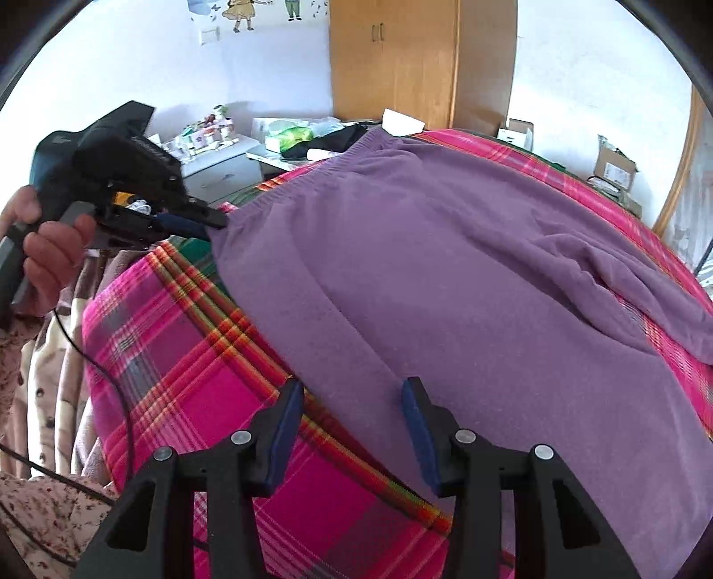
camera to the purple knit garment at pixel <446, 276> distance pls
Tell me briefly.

The depth is 6.6 inches.

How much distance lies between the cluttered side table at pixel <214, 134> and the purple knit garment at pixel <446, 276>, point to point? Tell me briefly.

roughly 47.1 inches

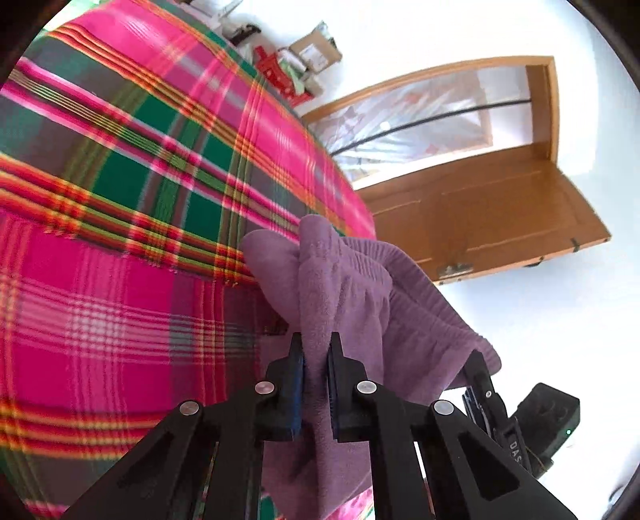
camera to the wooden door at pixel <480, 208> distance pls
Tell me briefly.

The depth is 47.4 inches.

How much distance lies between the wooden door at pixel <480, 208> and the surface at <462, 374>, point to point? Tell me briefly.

roughly 56.1 inches

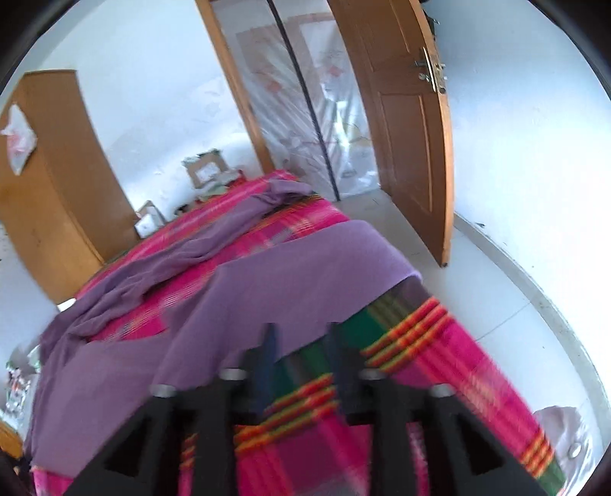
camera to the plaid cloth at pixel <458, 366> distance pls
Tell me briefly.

The depth is 4.9 inches.

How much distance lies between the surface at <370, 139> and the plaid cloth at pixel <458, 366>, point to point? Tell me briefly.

roughly 76.0 inches

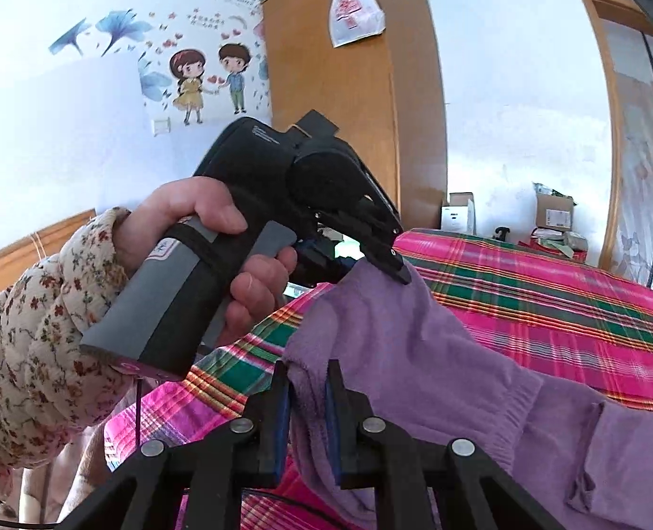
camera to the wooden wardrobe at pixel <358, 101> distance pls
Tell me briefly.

The depth is 46.1 inches.

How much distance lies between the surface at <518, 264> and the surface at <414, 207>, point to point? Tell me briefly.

roughly 35.1 inches

